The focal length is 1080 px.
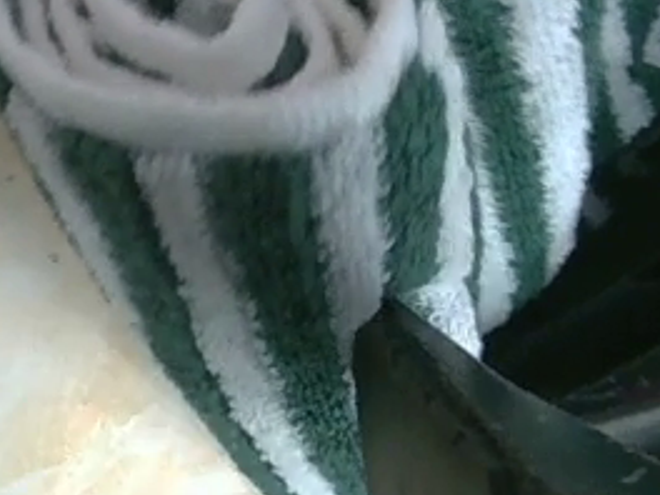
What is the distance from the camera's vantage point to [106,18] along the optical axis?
0.117 metres

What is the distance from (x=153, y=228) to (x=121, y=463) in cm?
9.8

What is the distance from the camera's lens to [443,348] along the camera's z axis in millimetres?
126

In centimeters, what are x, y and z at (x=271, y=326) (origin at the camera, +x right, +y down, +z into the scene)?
(-0.8, 1.0, 14.3)

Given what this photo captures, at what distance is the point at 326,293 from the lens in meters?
0.140

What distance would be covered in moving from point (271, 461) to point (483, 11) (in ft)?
0.248

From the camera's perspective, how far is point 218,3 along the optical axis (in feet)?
0.397

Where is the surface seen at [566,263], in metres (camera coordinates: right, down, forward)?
(0.047, 0.003, 0.232)

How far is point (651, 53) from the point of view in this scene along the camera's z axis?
0.225 meters

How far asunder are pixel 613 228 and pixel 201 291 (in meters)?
0.119

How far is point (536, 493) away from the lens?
0.284 feet

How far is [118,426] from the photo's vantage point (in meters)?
0.206

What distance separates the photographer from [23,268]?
16.7 centimetres

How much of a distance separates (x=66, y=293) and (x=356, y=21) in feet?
0.264

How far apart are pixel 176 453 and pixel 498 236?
79 millimetres

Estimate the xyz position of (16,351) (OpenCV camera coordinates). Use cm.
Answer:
(-5.2, 1.7, 17.6)

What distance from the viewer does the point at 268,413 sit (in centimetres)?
16.0

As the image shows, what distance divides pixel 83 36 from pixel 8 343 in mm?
73
